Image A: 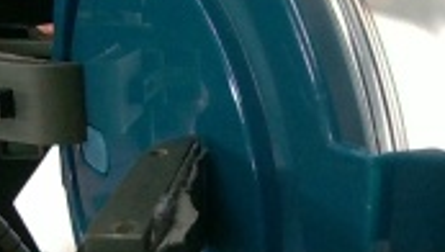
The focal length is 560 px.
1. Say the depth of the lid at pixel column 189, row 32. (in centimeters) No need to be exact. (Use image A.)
Close to 10cm.
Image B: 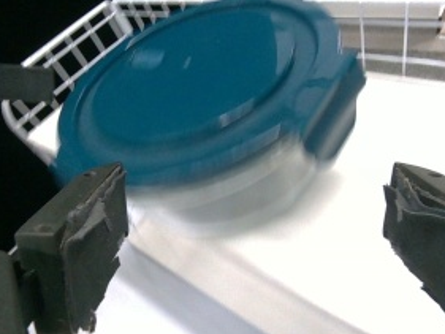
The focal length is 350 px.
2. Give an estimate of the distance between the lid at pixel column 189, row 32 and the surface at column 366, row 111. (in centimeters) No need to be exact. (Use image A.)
That's roughly 4cm.
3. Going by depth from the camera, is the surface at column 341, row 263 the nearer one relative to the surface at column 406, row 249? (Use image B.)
no
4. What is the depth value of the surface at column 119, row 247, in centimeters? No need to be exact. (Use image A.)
It's 7cm away.
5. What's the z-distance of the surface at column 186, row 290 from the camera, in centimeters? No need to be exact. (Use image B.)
Its depth is about 39cm.
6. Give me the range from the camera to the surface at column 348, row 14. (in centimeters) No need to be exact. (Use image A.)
It's about 8cm away.
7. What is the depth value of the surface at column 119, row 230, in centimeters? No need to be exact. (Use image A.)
Close to 7cm.
